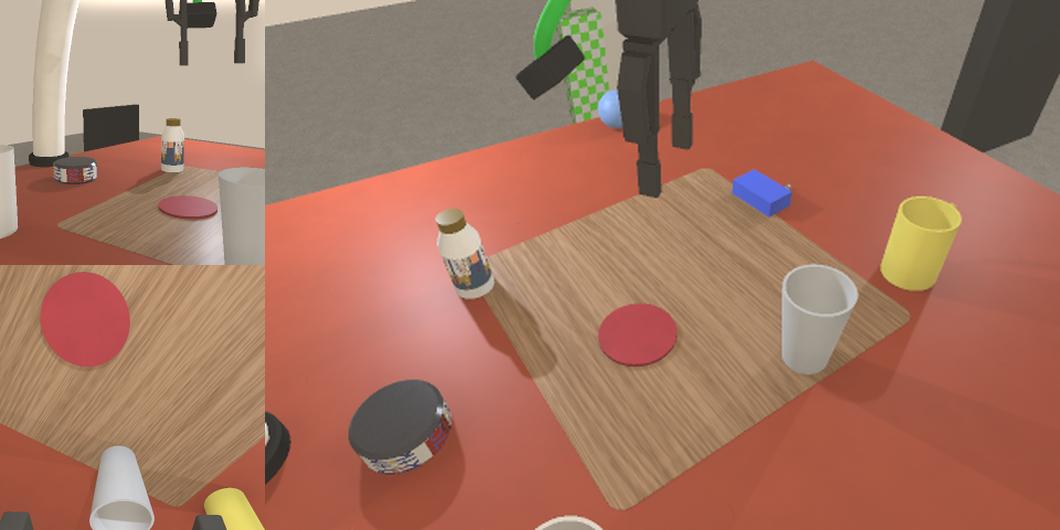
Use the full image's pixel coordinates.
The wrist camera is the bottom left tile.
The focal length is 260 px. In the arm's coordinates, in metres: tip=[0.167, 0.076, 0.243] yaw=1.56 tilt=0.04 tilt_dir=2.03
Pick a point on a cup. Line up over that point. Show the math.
Cup: at (120, 487)
Spot straight below the gripper: (107, 357)
Offset right in the image ≈ 0.013 m
Offset up in the image ≈ -0.114 m
Image right, in the arm's axes = (cos(yaw), sin(yaw)) = (cos(1.56), sin(1.56)) = (0.011, 1.000)
Image up, in the arm's axes = (-sin(yaw), cos(yaw)) = (-1.000, 0.011)
Move = offset right * image right + offset up * image up = 0.013 * (0.011, 1.000) + (-0.114) * (-1.000, 0.011) = (0.114, 0.012) m
Target = tip + move = (0.167, 0.076) + (0.114, 0.012) = (0.281, 0.088) m
Length of the move = sqrt(0.114^2 + 0.012^2) = 0.115 m
Lined up already (within 0.02 m)? 0.115 >= 0.02, so no
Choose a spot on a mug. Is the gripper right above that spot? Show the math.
Mug: at (242, 526)
Spot straight below the gripper: (107, 357)
Offset right in the image ≈ 0.178 m
Offset up in the image ≈ -0.207 m
Image right, in the arm's axes = (cos(yaw), sin(yaw)) = (cos(1.56), sin(1.56)) = (0.011, 1.000)
Image up, in the arm's axes = (-sin(yaw), cos(yaw)) = (-1.000, 0.011)
Move = offset right * image right + offset up * image up = 0.178 * (0.011, 1.000) + (-0.207) * (-1.000, 0.011) = (0.209, 0.176) m
Target = tip + move = (0.167, 0.076) + (0.209, 0.176) = (0.376, 0.252) m
Length of the move = sqrt(0.209^2 + 0.176^2) = 0.273 m
Lined up (within 0.02 m)? 0.273 >= 0.02, so no
